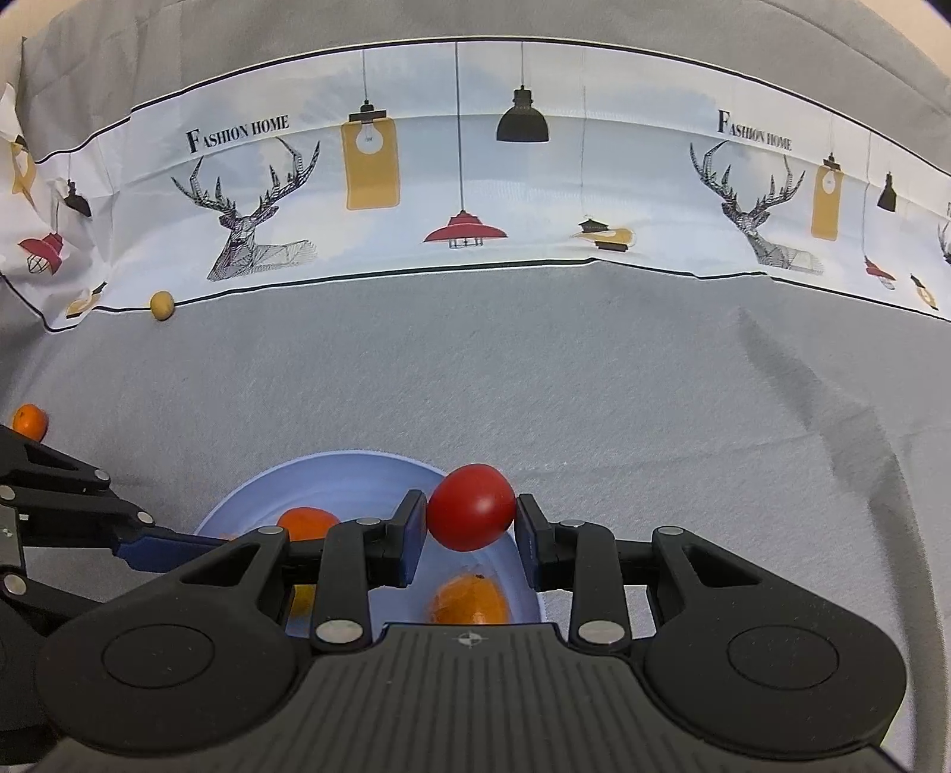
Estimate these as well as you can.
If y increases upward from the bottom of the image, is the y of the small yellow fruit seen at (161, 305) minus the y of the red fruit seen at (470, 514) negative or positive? positive
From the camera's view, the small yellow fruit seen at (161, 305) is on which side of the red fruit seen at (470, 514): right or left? left
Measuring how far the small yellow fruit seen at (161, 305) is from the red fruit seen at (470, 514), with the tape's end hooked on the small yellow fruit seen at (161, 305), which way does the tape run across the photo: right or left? right
